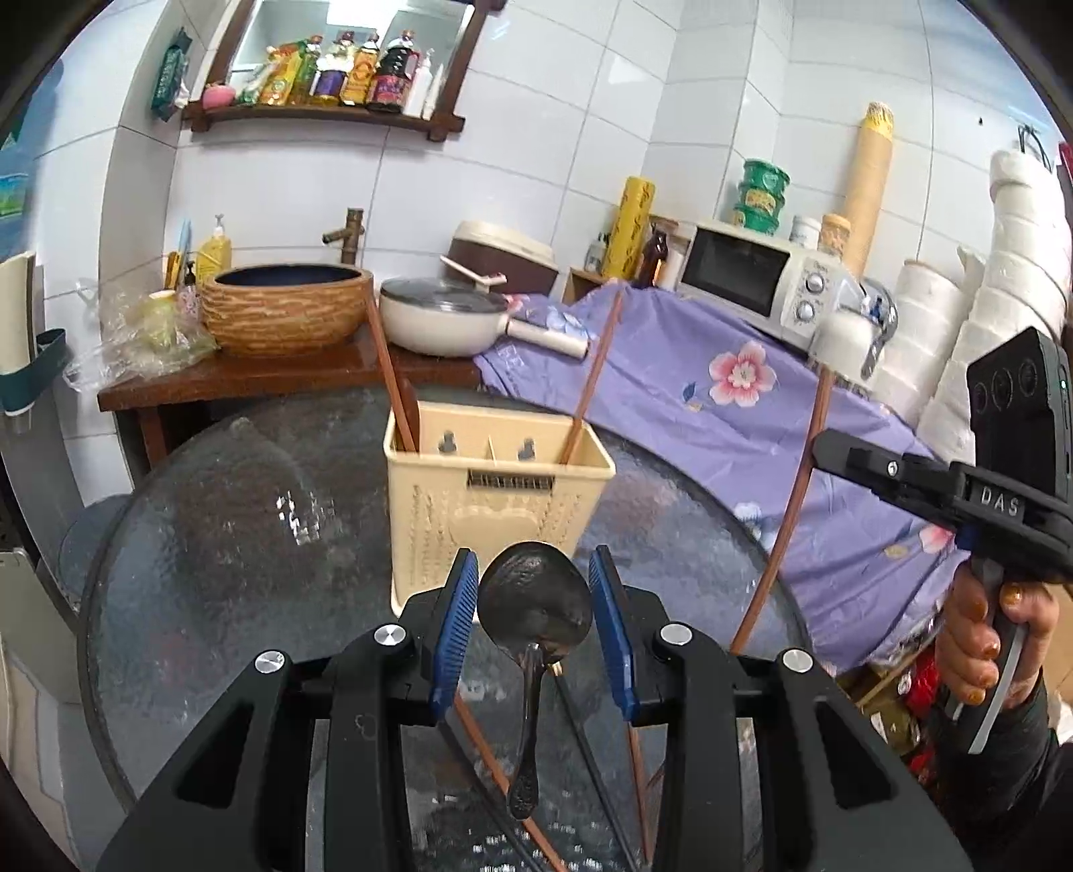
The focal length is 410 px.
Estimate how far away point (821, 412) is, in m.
0.151
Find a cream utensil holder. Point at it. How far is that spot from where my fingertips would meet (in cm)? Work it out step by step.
Where the fingertips would meet: pixel (535, 558), depth ~ 13.1 cm
Cream utensil holder: pixel (482, 485), depth ~ 24.2 cm
Ahead = object depth - fingertip depth = 24.2 - 13.1 = 11.1 cm
Right of the fingertips ~ -3.1 cm
Down from the fingertips ~ -1.4 cm
Straight-line distance = sqrt(ahead**2 + right**2 + down**2) = sqrt(11.1**2 + (-3.1)**2 + (-1.4)**2) = 11.6 cm
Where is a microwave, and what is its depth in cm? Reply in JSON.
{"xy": [780, 286], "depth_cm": 80.4}
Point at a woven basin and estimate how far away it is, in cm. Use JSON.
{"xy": [273, 310], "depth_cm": 57.6}
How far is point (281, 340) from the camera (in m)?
0.624
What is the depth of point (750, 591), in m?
0.415
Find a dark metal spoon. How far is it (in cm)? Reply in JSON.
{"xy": [534, 604], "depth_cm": 10.9}
